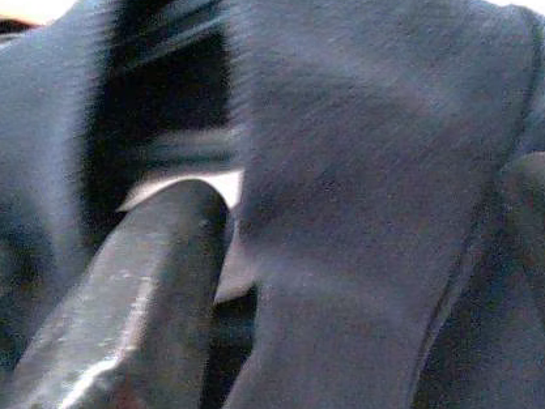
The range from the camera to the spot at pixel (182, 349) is 0.07 meters.
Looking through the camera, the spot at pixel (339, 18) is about 0.09 meters away.
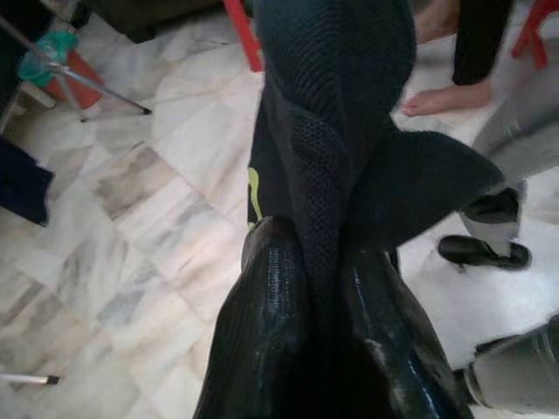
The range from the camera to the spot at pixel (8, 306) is 1.28 meters.
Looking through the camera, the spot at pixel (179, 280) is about 1.07 meters away.
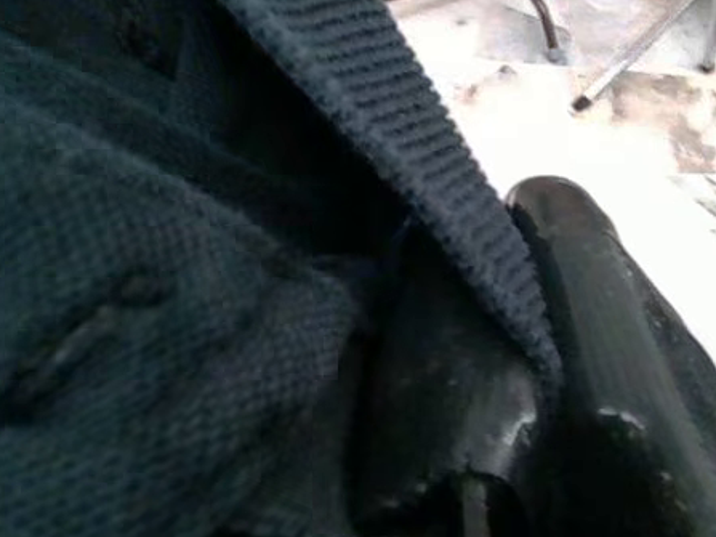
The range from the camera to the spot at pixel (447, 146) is 0.06 meters.
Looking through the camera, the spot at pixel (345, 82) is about 0.06 meters away.
